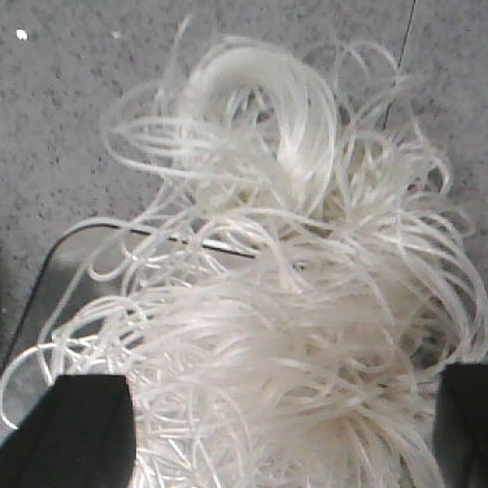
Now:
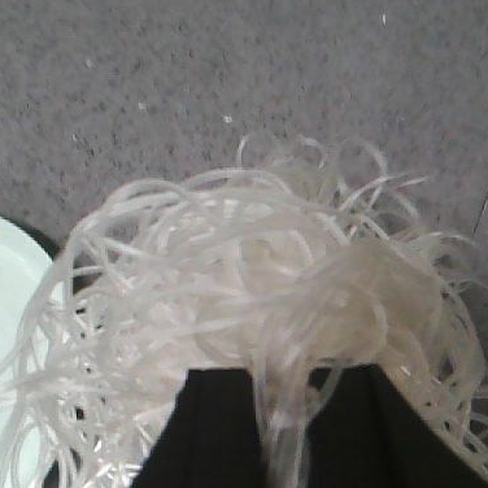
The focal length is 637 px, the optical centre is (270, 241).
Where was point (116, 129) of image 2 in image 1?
out of view
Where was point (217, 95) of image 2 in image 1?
[102, 14]
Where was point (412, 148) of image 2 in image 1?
[314, 37]
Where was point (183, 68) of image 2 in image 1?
out of view
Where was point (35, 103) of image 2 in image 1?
out of view
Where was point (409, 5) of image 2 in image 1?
out of view
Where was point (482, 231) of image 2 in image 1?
[397, 105]
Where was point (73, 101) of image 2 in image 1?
out of view
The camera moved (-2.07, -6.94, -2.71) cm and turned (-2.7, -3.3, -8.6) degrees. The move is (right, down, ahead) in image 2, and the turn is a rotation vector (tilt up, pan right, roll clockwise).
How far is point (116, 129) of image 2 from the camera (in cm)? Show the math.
Match in image 1: out of view, so can't triangulate
Depth ≈ 38.7 cm
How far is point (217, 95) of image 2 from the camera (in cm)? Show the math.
Match in image 1: (102, 14)
Lens distortion: small
Corrected for the turn = (102, 14) rotated by (2.7, 3.3, 8.6) degrees = (176, -38)
Disparity in y = -38 - 95 = -133 px
Pixels from centre = -38 - 241 = -279 px
Depth = (focal length × move down - pixels from centre × move ahead) / disparity = (637 × (-6.94) - (-279) × (-2.71)) / (-133) = (-4420.78 - 756.09) / (-133) = -5176.87 / (-133) = 38.9 cm
